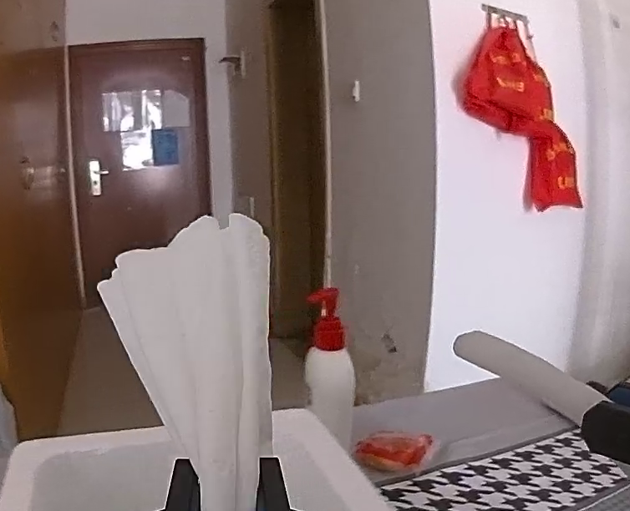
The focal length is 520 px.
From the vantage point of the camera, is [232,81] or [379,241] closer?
[379,241]

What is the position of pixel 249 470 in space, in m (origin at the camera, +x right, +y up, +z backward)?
(-0.013, -0.046, -0.103)

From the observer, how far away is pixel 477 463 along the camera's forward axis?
50.4cm

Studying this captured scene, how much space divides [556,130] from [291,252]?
1.736 metres

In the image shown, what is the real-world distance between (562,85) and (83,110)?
3.116 m

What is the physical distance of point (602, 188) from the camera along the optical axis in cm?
177.1

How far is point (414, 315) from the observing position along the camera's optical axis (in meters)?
1.644

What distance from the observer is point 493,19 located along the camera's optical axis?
1.477 metres

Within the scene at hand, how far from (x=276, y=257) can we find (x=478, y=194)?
5.236ft

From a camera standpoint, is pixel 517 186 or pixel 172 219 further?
pixel 172 219

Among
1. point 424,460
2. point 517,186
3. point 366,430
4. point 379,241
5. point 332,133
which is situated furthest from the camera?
point 332,133

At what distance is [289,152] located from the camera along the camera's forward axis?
2825 mm

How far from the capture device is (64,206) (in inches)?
114.79

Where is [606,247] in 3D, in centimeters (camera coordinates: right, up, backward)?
(117.3, 7.7, -183.2)

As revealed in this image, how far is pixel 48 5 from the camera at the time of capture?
2.300 m

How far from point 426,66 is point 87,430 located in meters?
1.868

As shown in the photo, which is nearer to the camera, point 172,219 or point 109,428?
point 109,428

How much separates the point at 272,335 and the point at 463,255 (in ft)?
5.642

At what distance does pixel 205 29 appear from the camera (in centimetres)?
362.3

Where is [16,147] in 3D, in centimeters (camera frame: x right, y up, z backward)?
(-101.2, 41.7, -155.5)

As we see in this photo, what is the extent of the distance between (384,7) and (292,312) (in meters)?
1.858

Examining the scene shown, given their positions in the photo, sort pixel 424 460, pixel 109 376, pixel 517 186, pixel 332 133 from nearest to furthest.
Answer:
pixel 424 460
pixel 517 186
pixel 332 133
pixel 109 376

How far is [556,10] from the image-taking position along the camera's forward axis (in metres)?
1.570
